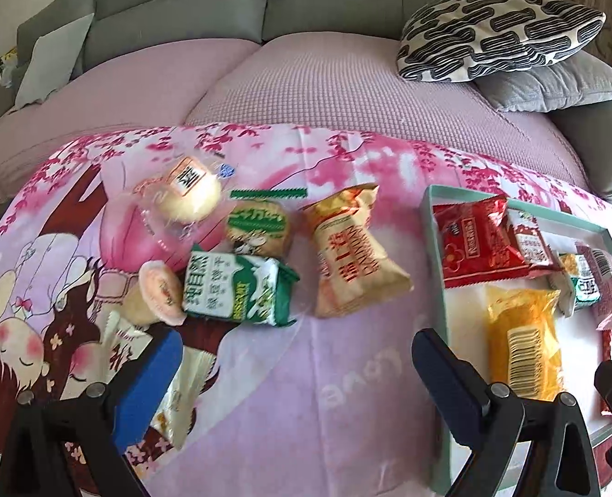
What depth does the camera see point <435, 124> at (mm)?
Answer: Point <435, 124> sits about 330 mm away.
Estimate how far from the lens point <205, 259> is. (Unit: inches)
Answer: It's about 7 in away.
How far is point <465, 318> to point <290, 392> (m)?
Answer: approx 0.13 m
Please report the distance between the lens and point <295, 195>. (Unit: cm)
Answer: Its depth is about 22 cm.
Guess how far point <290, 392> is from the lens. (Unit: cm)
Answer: About 16 cm from the camera.
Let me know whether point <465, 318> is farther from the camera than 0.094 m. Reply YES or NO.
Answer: YES.
